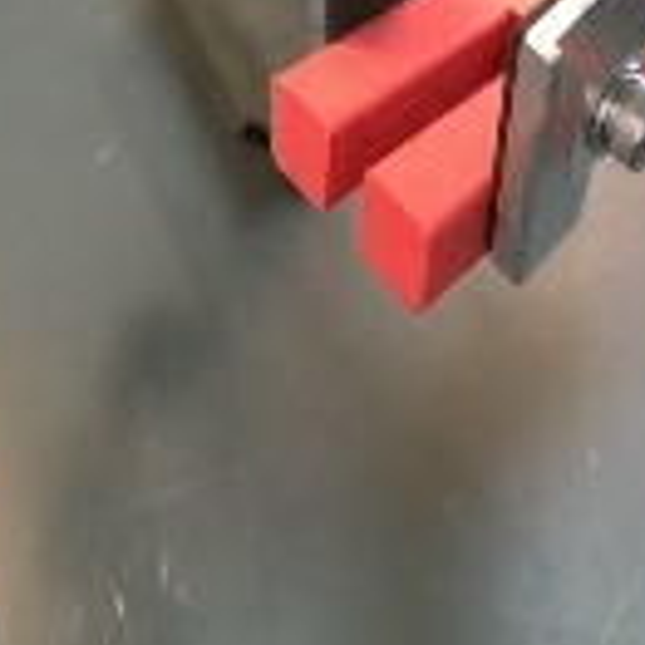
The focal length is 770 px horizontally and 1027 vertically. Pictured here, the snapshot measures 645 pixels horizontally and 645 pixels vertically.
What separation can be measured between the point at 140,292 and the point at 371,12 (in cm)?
13.9

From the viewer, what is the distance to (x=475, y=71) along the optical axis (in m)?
0.159

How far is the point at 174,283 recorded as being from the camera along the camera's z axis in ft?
0.878

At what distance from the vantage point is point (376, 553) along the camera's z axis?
0.715ft

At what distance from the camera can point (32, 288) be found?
273 mm

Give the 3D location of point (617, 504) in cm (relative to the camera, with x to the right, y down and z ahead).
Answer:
(8.5, 3.9, 21.6)

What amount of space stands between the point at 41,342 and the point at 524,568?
0.536ft

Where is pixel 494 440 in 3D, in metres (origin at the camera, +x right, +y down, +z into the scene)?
(0.052, 0.027, 0.229)

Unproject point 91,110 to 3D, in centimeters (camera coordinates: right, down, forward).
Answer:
(-9.0, -6.3, 31.0)

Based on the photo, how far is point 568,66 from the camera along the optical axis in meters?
0.107

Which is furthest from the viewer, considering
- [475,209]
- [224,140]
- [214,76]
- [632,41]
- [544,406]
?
[224,140]

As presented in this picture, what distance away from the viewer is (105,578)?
22.4cm

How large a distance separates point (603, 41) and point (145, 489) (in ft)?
0.564

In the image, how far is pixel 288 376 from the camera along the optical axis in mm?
246

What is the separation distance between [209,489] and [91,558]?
36mm

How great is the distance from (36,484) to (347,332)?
0.100 m

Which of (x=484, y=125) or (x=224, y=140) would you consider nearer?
(x=484, y=125)

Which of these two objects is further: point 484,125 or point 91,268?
point 91,268

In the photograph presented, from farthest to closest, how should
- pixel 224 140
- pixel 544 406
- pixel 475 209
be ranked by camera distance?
pixel 224 140 → pixel 544 406 → pixel 475 209

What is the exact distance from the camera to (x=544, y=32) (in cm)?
10.8

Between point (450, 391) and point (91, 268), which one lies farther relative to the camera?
point (91, 268)

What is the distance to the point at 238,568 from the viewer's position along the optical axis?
0.724 feet

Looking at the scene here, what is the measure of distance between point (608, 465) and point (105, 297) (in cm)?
16.8
